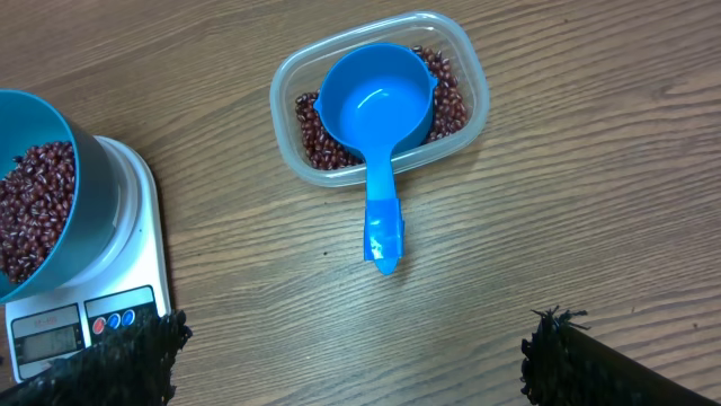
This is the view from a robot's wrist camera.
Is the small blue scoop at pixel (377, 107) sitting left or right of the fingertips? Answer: The small blue scoop at pixel (377, 107)? right.
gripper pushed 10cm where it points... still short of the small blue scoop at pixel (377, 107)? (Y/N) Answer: Y
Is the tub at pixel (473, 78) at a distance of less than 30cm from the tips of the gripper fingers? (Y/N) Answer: Y
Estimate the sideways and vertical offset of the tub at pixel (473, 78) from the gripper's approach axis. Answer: Move 8.5cm to the right and 4.2cm up.
